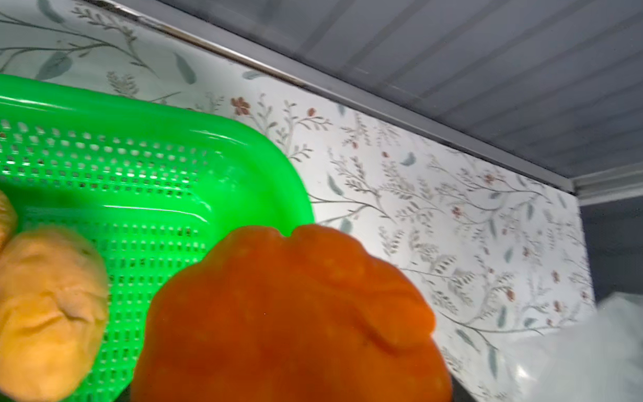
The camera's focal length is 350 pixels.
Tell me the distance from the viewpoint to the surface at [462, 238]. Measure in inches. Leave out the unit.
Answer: 18.2
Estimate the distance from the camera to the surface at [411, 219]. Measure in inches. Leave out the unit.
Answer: 16.5
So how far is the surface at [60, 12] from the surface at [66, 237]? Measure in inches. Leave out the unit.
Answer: 7.2
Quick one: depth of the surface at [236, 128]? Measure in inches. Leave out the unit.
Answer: 8.5
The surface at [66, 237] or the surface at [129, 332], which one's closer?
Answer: surface at [66, 237]
